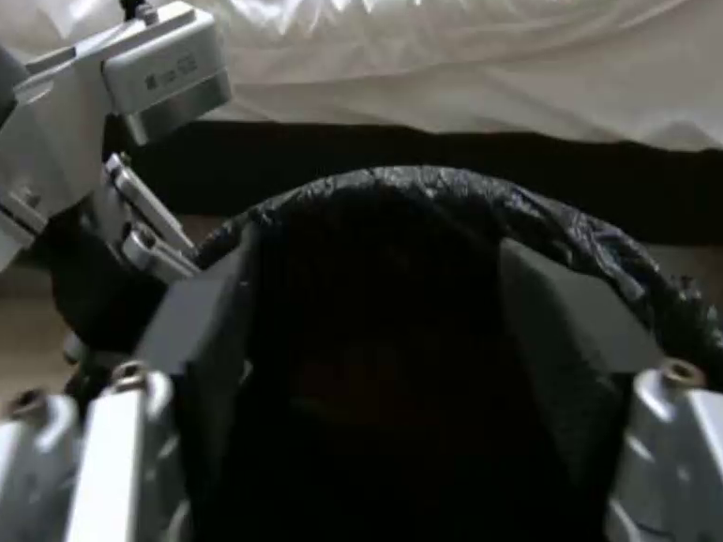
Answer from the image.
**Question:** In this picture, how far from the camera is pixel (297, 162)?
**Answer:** 75.1 cm

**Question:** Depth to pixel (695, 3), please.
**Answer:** 69.1 cm

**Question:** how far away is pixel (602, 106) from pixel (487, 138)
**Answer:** 17.7 cm

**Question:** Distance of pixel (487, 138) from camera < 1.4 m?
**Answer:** yes

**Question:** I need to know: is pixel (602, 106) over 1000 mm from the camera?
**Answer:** no

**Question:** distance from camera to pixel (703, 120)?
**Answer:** 73.5 cm

